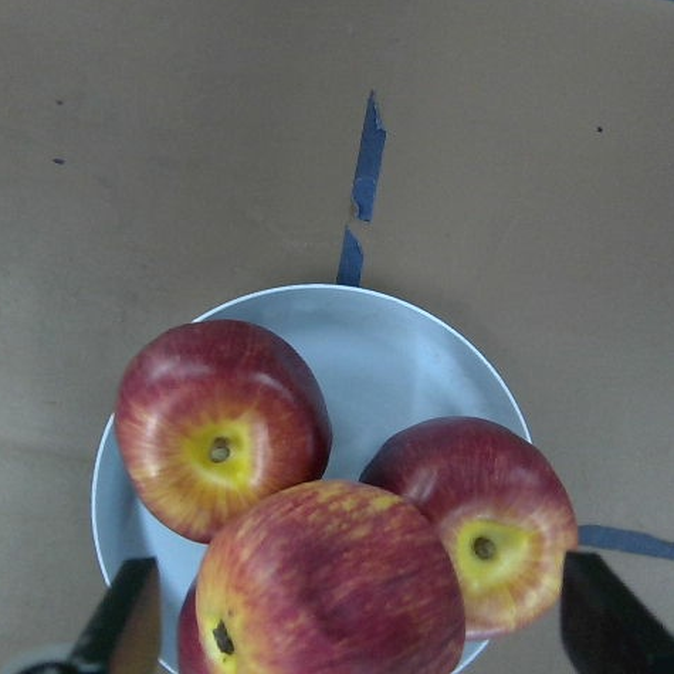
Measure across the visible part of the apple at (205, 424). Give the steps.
Real size ≈ 6.9 cm
Edges: (126, 470), (309, 366)
Size in pixels = √((309 − 126)² + (470 − 366)²) = 210 px
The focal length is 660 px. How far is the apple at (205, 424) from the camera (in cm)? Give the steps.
Depth = focal length × real size ÷ size in pixels = 660 × 6.9 ÷ 210 = 21.7 cm
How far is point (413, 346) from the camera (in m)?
0.272
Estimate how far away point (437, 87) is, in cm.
27.2
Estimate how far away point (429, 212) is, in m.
0.275
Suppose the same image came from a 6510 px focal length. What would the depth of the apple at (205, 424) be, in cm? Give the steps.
Depth = focal length × real size ÷ size in pixels = 6510 × 6.9 ÷ 210 = 213.9 cm
